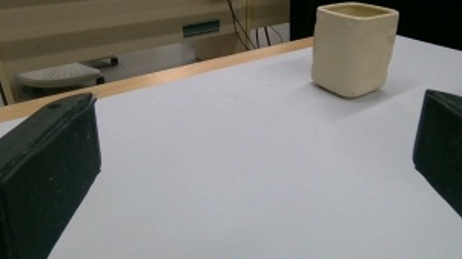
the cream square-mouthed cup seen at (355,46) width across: 9.8 centimetres
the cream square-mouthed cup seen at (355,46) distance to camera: 40.0 centimetres
